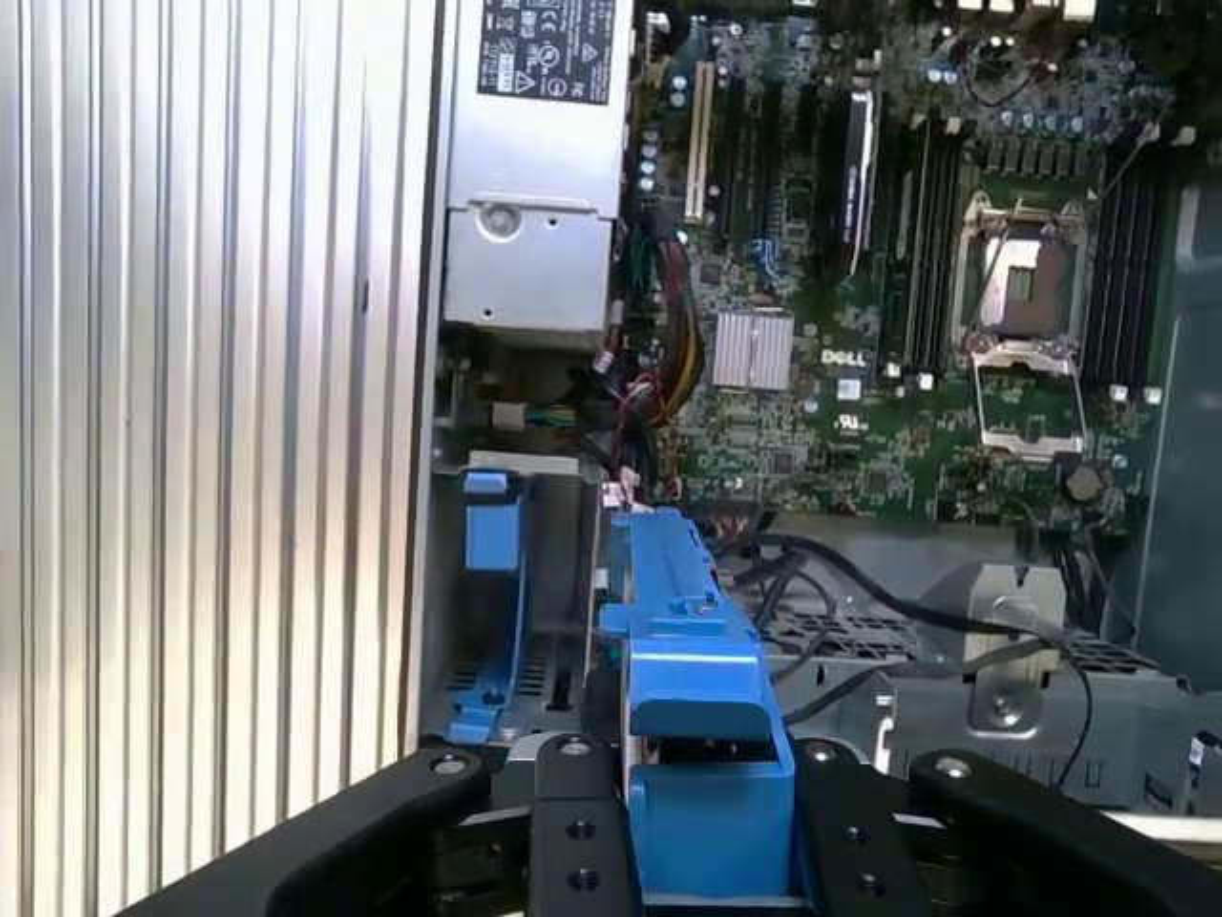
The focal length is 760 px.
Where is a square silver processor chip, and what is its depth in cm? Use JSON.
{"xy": [753, 352], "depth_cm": 44.7}
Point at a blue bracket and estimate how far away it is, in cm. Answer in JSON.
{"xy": [493, 495], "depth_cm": 31.6}
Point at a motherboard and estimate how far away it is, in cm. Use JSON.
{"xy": [927, 205], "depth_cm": 44.4}
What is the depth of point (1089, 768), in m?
0.389
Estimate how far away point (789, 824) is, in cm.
10.2
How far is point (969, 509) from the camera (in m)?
0.464
